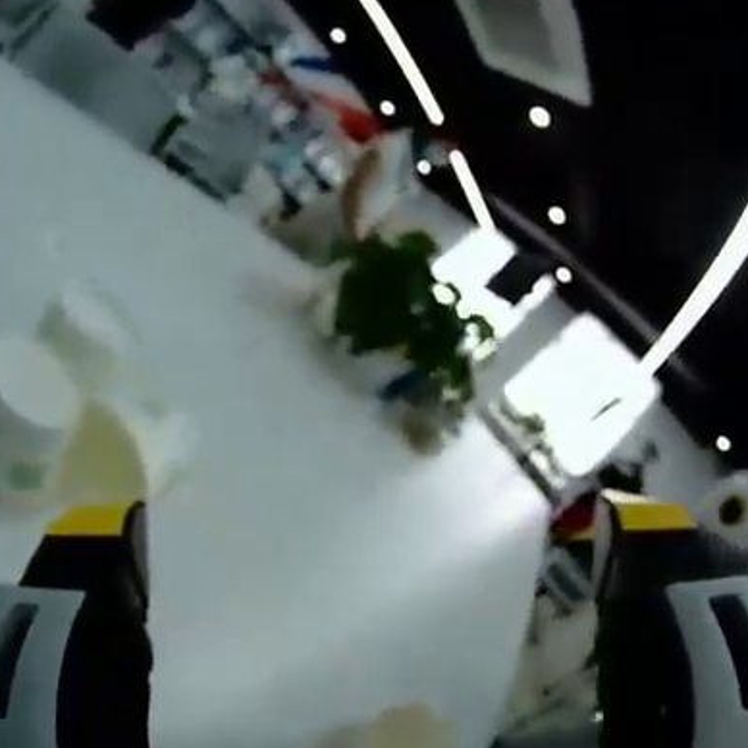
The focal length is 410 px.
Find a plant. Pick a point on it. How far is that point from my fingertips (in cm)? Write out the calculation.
Where the fingertips would meet: pixel (353, 488), depth ≈ 12.4 cm
Plant: pixel (392, 307), depth ≈ 72.9 cm
Ahead = object depth − fingertip depth = 72.9 − 12.4 = 60.5 cm
Right of the fingertips ≈ 5.7 cm
Down from the fingertips ≈ -9.0 cm
Straight-line distance = √(ahead² + right² + down²) = √(60.5² + 5.7² + (-9.0)²) = 61.4 cm
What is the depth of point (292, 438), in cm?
45.1
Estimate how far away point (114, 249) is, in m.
0.428
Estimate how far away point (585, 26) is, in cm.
141.2
